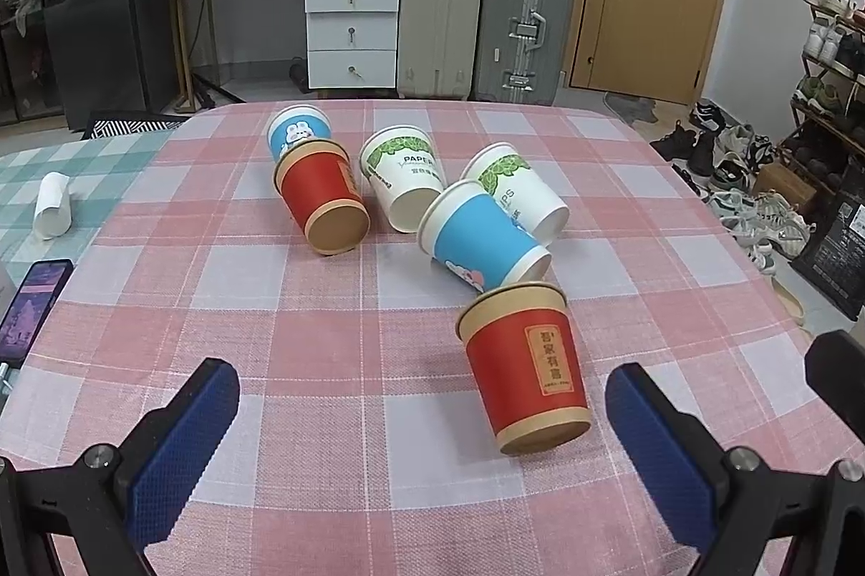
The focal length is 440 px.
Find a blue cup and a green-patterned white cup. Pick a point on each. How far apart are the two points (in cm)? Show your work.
Blue cup: at (466, 230), depth ≈ 31.6 cm
Green-patterned white cup: at (502, 172), depth ≈ 37.3 cm
Offset across the image ≈ 6.3 cm
Depth offset = 37.3 − 31.6 = 5.7 cm
Total distance = √(offset across the image² + depth offset²) = √(6.3² + 5.7²) = 8.5 cm
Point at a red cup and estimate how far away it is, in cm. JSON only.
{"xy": [518, 340], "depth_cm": 23.1}
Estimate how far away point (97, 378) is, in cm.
24.8
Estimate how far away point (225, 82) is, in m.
1.953
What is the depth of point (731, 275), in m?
0.366
